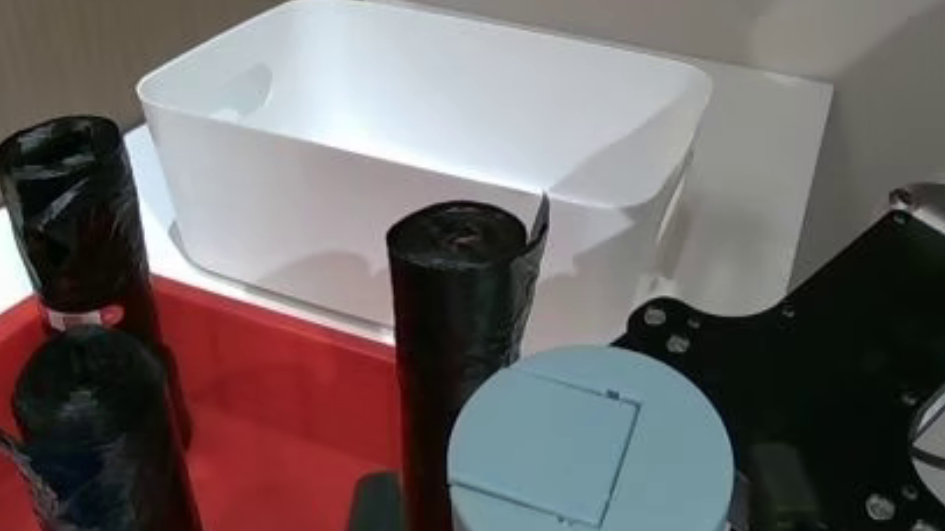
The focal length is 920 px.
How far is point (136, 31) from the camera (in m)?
0.692
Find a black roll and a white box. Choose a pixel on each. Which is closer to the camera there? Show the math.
Black roll: at (466, 259), depth ≈ 30.1 cm
White box: at (336, 115), depth ≈ 68.1 cm
Comparison: 30.1 < 68.1
Closer: black roll
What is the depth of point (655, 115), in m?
0.619
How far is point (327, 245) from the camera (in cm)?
49.9
